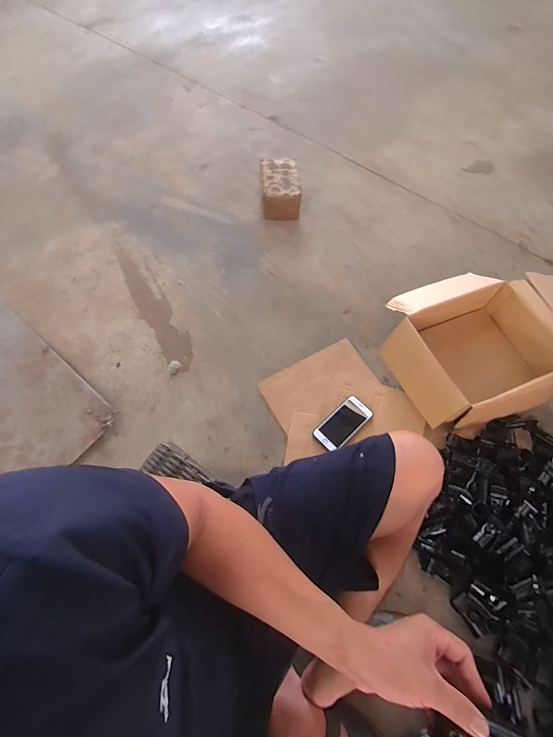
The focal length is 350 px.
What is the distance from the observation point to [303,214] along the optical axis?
127.4 cm

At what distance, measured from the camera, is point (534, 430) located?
2.959 ft

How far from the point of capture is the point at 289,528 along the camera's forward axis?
498 millimetres

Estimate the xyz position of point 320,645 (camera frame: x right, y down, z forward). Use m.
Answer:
(0.047, 0.294, 0.373)

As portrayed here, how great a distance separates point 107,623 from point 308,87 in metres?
2.072

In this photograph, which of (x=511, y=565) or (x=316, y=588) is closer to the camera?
(x=316, y=588)

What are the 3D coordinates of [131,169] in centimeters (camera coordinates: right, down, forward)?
(-56.7, -77.9, 137.6)

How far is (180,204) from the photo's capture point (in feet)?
4.260

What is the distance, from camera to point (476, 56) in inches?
75.30

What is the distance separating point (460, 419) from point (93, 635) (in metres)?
0.880

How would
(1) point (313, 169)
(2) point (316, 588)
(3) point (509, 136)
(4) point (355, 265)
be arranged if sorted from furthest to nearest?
(3) point (509, 136), (1) point (313, 169), (4) point (355, 265), (2) point (316, 588)

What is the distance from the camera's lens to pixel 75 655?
0.163m

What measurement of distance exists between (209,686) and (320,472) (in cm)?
27.1

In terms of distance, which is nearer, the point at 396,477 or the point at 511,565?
the point at 396,477

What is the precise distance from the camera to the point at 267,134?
147.3cm

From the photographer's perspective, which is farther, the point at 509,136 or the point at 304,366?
the point at 509,136

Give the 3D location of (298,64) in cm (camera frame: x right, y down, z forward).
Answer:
(11.1, -152.8, 176.7)

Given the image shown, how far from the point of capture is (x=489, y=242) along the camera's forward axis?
125.8 cm

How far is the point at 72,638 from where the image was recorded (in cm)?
16.2

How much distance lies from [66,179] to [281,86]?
3.515ft

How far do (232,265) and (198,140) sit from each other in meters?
0.735

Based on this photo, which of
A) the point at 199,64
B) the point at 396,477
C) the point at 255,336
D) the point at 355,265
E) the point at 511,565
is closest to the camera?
the point at 396,477

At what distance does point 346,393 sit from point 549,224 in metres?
1.129
